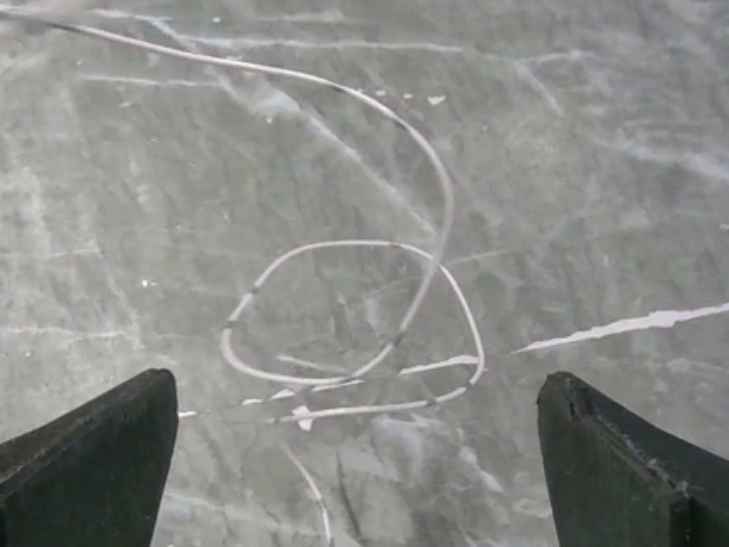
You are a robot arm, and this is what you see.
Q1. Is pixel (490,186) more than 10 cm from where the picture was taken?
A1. Yep

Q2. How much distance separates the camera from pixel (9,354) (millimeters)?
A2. Roughly 266 mm

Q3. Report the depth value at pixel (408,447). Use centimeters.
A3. Roughly 24.5 cm

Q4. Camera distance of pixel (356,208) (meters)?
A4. Roughly 0.273 m

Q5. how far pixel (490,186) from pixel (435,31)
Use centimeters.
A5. Roughly 7.0 cm

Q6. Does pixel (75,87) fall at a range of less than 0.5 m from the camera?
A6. Yep

